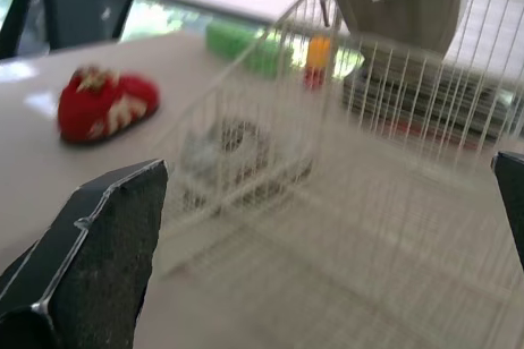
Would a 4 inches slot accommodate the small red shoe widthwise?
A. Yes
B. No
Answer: A
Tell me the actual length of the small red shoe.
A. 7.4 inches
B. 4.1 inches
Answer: B
